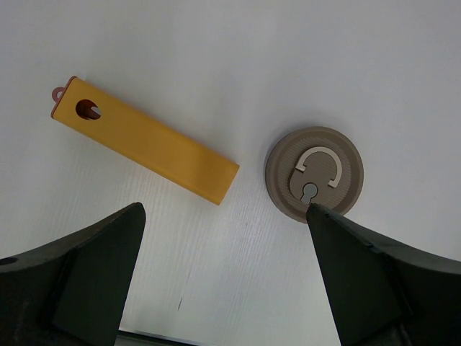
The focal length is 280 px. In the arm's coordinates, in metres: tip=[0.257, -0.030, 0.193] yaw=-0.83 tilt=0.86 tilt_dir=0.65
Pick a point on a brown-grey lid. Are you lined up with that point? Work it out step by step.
Brown-grey lid: pixel (314, 166)
Spot straight below the gripper: (214, 191)
Error right in the picture ≈ 0.116 m
Error up in the picture ≈ 0.029 m
Picture right, in the arm's axes = (cos(yaw), sin(yaw)) = (cos(-0.83), sin(-0.83)) = (0.675, -0.738)
Picture up, in the arm's axes = (-sin(yaw), cos(yaw)) = (0.738, 0.675)
Move = error right × picture right + error up × picture up = 0.116 × (0.675, -0.738) + 0.029 × (0.738, 0.675) = (0.100, -0.066) m
Target = tip + move = (0.257, -0.030) + (0.100, -0.066) = (0.357, -0.096) m
Distance to move = √(0.100² + (-0.066)²) = 0.120 m
Lined up (within 0.02 m)? 0.120 ≥ 0.02, so no
